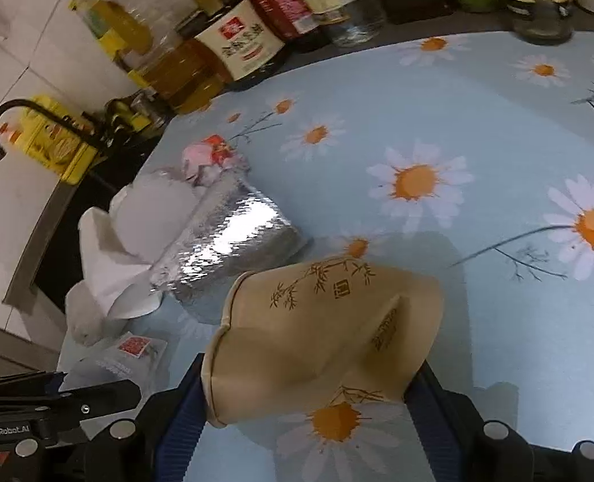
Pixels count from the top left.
> Is it pixel (x=160, y=79) or the crushed tan paper cup near (x=323, y=337) that's farther from the camera?
pixel (x=160, y=79)
> I'm trying to figure out if pixel (x=428, y=126) or pixel (x=435, y=248) is closer to the camera. Which?
pixel (x=435, y=248)
> What depth would a depth sensor at the camera report for pixel (x=563, y=350)?
~0.109 meters
> How far back from the lens is pixel (x=168, y=477)?
~0.065 meters
> Which of pixel (x=329, y=331) and pixel (x=504, y=291) is at the greater distance from the camera?
pixel (x=504, y=291)
> If you stretched a string from the crushed tan paper cup near (x=323, y=337) straight to pixel (x=168, y=477), how long would it be?
~0.062 meters
> Quick check: how far is pixel (x=504, y=291) from pixel (x=428, y=126)?
~0.123 meters
> Can you estimate how far pixel (x=329, y=331) is from pixel (x=435, y=248)?
~0.090 meters
